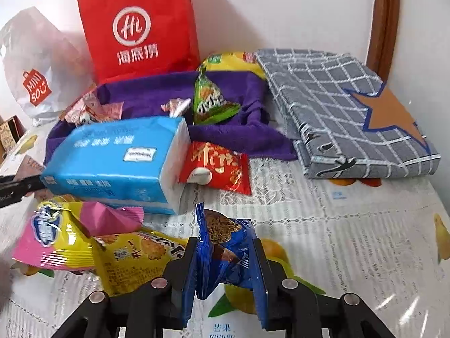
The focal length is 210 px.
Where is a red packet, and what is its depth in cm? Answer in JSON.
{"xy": [209, 164], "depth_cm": 19.0}
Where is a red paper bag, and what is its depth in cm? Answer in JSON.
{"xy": [138, 22], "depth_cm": 27.0}
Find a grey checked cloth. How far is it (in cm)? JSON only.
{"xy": [311, 85], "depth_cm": 31.4}
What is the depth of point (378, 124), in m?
0.25
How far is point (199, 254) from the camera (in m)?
0.10
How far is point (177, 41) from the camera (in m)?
0.31
